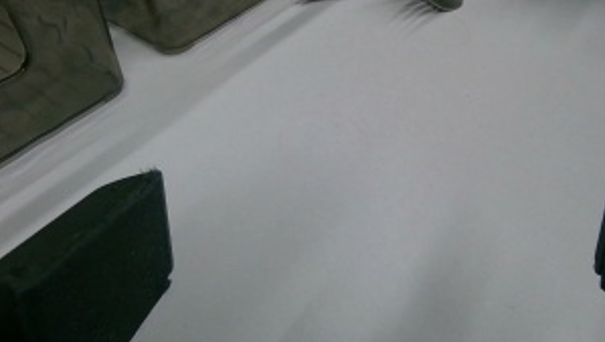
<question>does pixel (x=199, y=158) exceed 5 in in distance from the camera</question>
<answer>Yep</answer>
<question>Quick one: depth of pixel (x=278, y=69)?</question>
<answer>About 0.225 m</answer>
